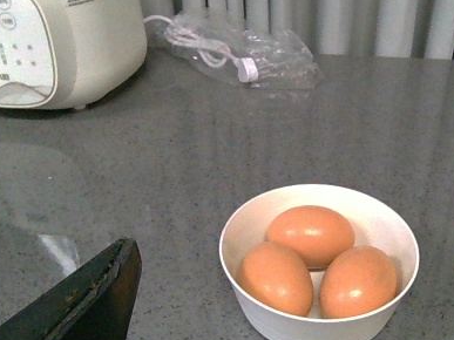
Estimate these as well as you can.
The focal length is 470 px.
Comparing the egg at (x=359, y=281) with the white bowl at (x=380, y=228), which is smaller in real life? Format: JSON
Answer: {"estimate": "egg"}
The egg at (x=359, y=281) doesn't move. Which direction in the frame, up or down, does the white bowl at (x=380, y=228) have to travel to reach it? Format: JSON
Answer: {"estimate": "down"}
